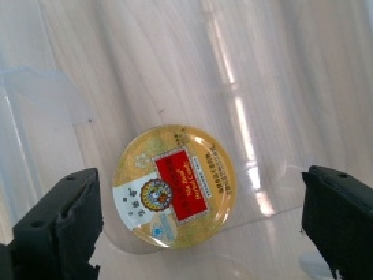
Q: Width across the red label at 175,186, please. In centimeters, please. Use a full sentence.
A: A gripper closing on the red label at 175,186 needs an opening of about 1.5 cm.
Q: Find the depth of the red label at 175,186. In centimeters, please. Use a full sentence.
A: Looking through the camera, the red label at 175,186 is about 16.3 cm away.
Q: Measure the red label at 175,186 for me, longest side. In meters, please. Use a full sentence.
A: The span of the red label at 175,186 along its longest direction is 0.035 m.
